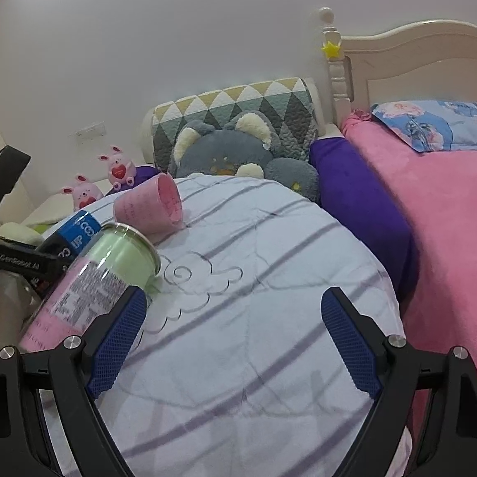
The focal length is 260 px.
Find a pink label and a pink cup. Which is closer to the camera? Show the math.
Pink label: pixel (88, 291), depth ≈ 14.9 cm
Pink cup: pixel (150, 207), depth ≈ 26.8 cm
Comparison: 14.9 < 26.8
Closer: pink label
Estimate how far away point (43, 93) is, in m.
1.077
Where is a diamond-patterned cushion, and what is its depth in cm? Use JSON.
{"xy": [284, 100], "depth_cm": 86.8}
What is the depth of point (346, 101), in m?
0.925
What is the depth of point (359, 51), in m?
0.782
